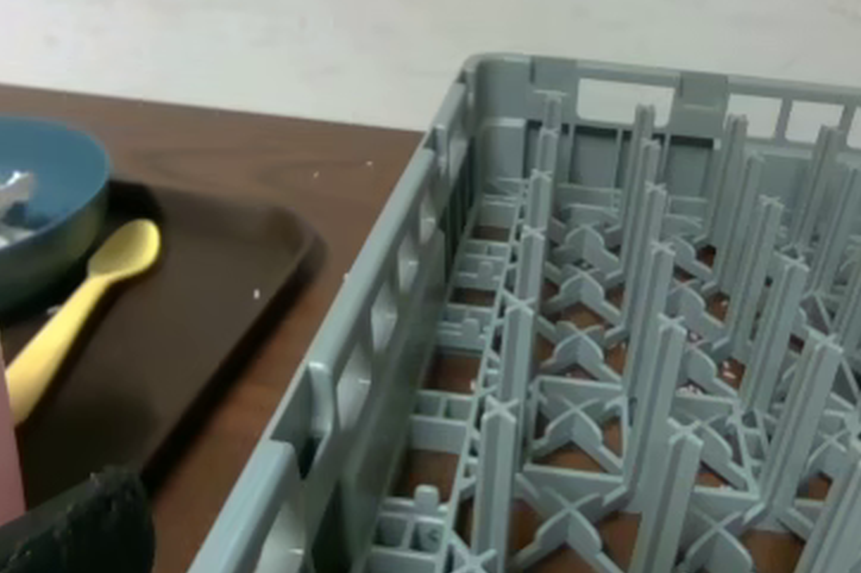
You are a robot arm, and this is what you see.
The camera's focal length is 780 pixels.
Is the tray at column 700, row 293 within a radius of 0.8 m around the gripper fingertips?
[A] No
[B] Yes
-> B
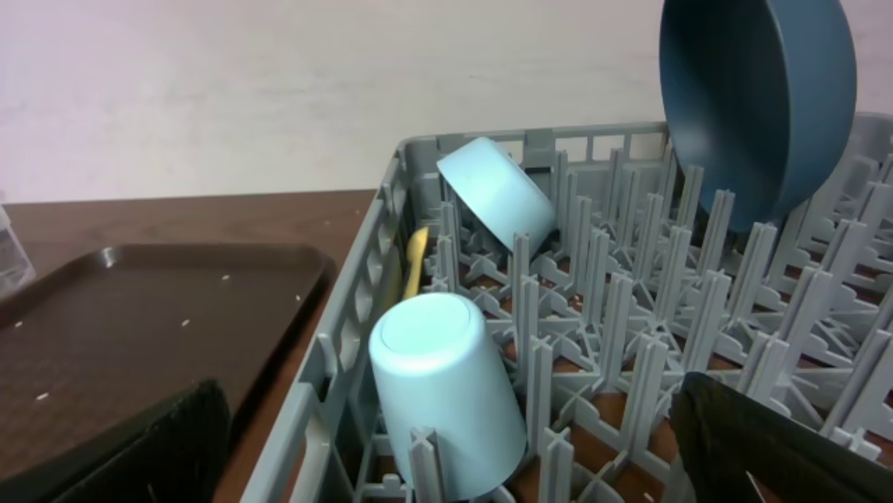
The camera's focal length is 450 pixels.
Is the large dark blue bowl at column 758, row 55 within a radius of 0.2 m around the gripper fingertips?
[A] Yes
[B] No
-> B
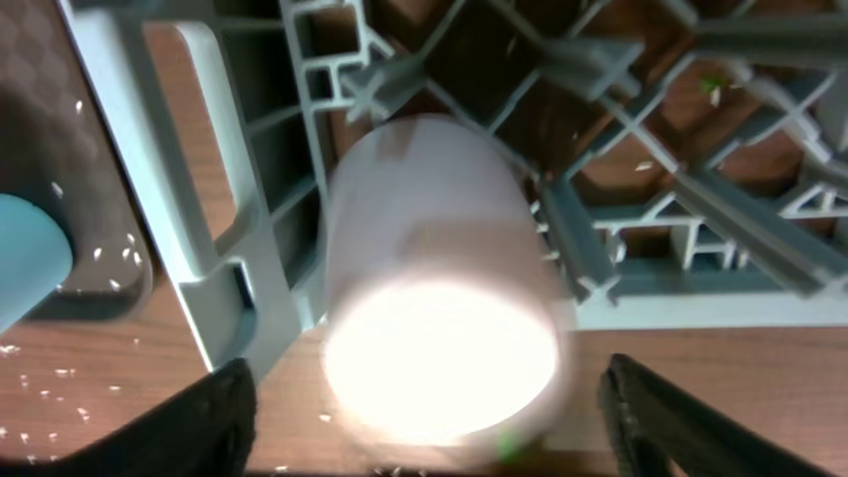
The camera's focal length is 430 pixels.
Is the light blue bowl at column 36, row 257 within a radius of 0.1 m around the gripper fingertips?
[A] No
[B] Yes
-> A
